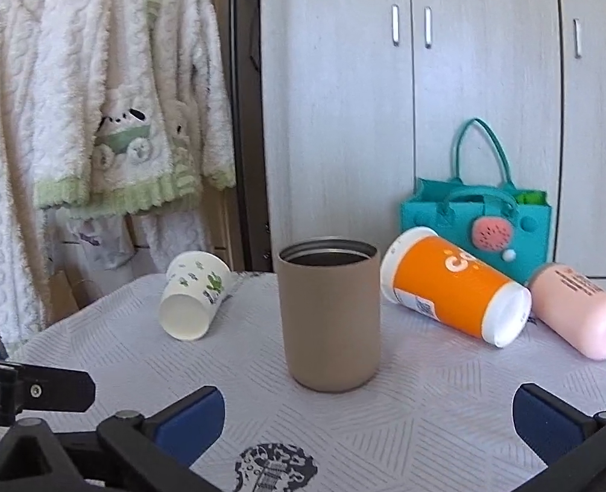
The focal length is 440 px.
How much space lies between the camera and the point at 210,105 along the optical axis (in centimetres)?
98.0

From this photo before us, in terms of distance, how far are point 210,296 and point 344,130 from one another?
2.211 ft

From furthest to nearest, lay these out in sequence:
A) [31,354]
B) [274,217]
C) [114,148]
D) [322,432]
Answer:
1. [274,217]
2. [114,148]
3. [31,354]
4. [322,432]

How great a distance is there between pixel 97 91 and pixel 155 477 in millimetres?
778

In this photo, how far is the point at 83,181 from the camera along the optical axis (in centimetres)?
68.7

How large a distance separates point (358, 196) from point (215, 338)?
26.66 inches

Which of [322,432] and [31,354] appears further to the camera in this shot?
[31,354]

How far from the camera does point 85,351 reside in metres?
0.402

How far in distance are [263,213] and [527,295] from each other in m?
1.056

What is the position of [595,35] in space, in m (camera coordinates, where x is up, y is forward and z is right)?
(0.512, 0.794, 0.648)

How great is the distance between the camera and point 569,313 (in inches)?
13.29

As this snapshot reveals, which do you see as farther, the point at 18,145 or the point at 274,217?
the point at 274,217

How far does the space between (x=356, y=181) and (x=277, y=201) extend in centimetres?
19.3

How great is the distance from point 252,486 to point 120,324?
11.26 inches

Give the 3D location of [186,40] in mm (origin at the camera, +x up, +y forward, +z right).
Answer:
(454, 896, -268)

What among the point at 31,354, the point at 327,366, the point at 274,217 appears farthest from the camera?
the point at 274,217

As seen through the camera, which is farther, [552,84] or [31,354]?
[552,84]

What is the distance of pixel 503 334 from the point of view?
0.354 meters

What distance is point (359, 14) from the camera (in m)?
0.912

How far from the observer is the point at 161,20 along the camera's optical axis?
0.818 m

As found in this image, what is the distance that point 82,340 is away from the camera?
415mm

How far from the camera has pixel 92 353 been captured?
1.308 ft

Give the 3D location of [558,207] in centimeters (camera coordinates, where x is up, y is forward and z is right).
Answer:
(10.1, 92.5, 59.0)
